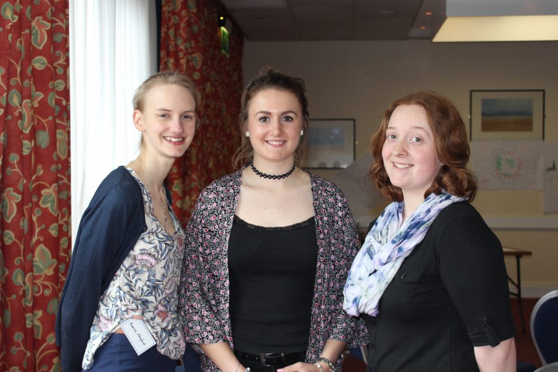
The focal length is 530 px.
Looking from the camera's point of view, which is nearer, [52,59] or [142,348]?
[142,348]

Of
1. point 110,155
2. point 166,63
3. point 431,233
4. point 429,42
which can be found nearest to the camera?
point 431,233

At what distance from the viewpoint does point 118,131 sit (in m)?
3.57

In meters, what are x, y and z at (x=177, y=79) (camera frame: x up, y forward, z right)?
(0.41, 2.03, -0.39)

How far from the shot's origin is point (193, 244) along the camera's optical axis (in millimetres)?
1991

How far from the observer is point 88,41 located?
9.92ft

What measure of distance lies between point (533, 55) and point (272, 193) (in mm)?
6618

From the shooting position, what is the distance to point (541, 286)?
7215 mm

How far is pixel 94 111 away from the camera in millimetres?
3109

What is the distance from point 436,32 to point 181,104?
5.59 metres

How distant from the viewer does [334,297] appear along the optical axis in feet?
6.62

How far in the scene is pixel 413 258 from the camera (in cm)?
154

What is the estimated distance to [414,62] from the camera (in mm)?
7406

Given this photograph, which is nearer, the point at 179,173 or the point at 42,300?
the point at 42,300

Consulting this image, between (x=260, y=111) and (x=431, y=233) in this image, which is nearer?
(x=431, y=233)

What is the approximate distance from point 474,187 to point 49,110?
1623 millimetres

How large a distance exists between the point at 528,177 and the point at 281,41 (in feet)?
12.9

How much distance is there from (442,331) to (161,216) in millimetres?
1036

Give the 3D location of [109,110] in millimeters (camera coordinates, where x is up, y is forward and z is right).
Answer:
(474, 3312, -1060)

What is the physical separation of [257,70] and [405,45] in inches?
83.4

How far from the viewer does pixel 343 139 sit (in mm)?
7457

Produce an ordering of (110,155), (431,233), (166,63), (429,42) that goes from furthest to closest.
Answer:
(429,42)
(166,63)
(110,155)
(431,233)

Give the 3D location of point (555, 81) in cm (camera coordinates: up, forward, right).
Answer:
(145, 736, 385)
